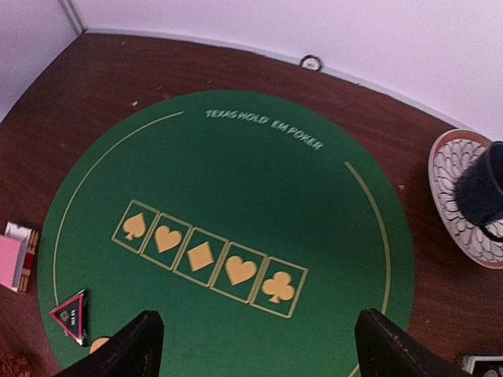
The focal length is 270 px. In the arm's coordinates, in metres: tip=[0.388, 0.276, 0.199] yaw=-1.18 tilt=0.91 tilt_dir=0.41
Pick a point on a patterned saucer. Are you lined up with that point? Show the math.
Patterned saucer: at (454, 151)
Where the gripper would land if lowered vertically: (265, 323)
Offset right in the image ~ 0.284 m
Offset up in the image ~ 0.197 m
Image right, in the arm's axes = (cos(yaw), sin(yaw)) = (cos(-1.18), sin(-1.18)) = (0.381, -0.925)
Image up, in the arm's axes = (-sin(yaw), cos(yaw)) = (0.925, 0.381)
Move = offset right * image right + offset up * image up = 0.284 * (0.381, -0.925) + 0.197 * (0.925, 0.381) = (0.290, -0.188) m
New position = tip + move = (0.388, 0.276) + (0.290, -0.188) = (0.678, 0.088) m
Distance to move = sqrt(0.290**2 + (-0.188)**2) = 0.346 m
Lined up (within 0.02 m)? 0.346 >= 0.02, so no
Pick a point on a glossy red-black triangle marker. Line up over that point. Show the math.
Glossy red-black triangle marker: at (71, 314)
Where the gripper would land if lowered vertically: (265, 323)
Offset right in the image ~ -0.227 m
Offset up in the image ~ -0.013 m (measured parallel to the ground, though from here the point appears above the landing spot)
Image right, in the arm's axes = (cos(yaw), sin(yaw)) = (cos(-1.18), sin(-1.18)) = (0.381, -0.925)
Image up, in the arm's axes = (-sin(yaw), cos(yaw)) = (0.925, 0.381)
Move = offset right * image right + offset up * image up = -0.227 * (0.381, -0.925) + (-0.013) * (0.925, 0.381) = (-0.099, 0.205) m
New position = tip + move = (0.388, 0.276) + (-0.099, 0.205) = (0.289, 0.481) m
Distance to move = sqrt((-0.099)**2 + 0.205**2) = 0.228 m
Lined up before moving (within 0.02 m)? 0.228 >= 0.02, so no
